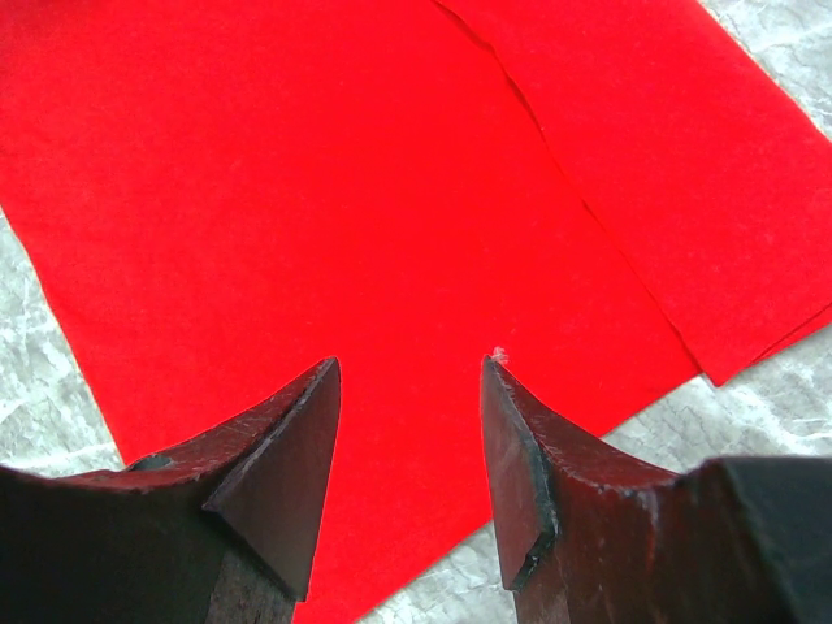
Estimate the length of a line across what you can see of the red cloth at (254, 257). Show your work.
Real span ~ 28.5 cm
Edges: (83, 372), (510, 86)
Apparent span = sqrt((510 - 83)**2 + (372 - 86)**2) = 514 px
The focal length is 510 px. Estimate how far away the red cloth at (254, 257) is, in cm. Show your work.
Depth = focal length * real span / apparent span = 510 * 28.5 / 514 = 28.3 cm
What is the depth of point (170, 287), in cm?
28.7
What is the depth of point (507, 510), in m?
0.098
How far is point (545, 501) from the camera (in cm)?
6.8
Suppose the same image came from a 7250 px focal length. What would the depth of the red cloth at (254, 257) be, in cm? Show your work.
Depth = focal length * real span / apparent span = 7250 * 28.5 / 514 = 402.0 cm
